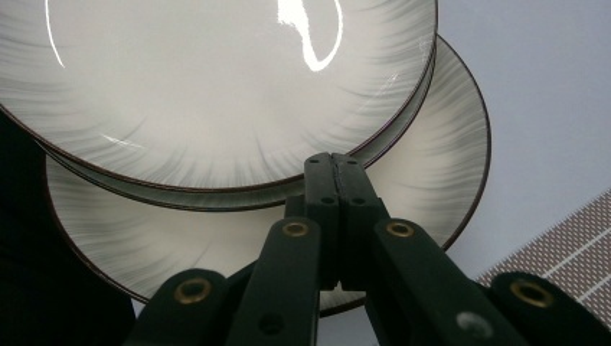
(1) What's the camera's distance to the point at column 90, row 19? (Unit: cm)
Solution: Approx. 16.5 centimetres
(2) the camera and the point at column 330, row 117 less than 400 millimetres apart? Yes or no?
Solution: Yes
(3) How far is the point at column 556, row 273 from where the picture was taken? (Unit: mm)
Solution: Approx. 129 millimetres
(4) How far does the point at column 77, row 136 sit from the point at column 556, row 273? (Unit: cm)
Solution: Approx. 21.2 centimetres
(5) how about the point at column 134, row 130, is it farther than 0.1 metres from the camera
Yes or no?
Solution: Yes
